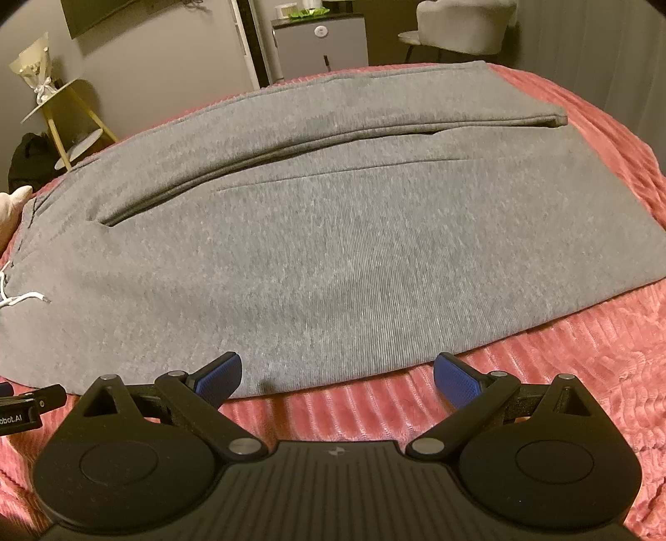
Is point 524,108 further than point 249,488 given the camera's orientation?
Yes

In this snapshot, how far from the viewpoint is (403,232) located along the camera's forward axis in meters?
0.24

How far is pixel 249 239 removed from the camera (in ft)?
0.84

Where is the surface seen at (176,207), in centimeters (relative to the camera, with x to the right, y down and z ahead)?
(-17.0, -7.7, 29.0)

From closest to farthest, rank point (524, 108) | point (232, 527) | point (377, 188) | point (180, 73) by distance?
point (232, 527) → point (377, 188) → point (524, 108) → point (180, 73)

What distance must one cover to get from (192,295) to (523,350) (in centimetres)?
24.3

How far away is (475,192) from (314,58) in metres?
1.36

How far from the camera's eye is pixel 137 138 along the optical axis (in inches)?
16.73

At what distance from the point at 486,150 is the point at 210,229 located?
1.007 feet

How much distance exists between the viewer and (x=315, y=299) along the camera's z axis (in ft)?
0.70

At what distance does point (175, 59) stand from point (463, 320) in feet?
6.68

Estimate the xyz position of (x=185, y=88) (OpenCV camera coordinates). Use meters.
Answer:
(-0.938, -1.179, 1.465)

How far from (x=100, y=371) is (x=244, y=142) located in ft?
0.89

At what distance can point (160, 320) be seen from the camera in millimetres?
218

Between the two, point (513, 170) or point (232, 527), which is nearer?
point (232, 527)

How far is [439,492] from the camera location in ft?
0.14

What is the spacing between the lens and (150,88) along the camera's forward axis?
1.38m

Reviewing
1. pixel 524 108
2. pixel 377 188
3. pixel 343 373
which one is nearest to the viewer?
pixel 343 373

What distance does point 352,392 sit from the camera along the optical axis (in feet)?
0.58

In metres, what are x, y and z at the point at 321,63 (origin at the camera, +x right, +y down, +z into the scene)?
(-0.079, -1.041, 1.219)

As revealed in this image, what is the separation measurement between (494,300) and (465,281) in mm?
25

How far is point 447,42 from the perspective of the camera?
105.4cm

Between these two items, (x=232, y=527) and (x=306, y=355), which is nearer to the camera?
(x=232, y=527)
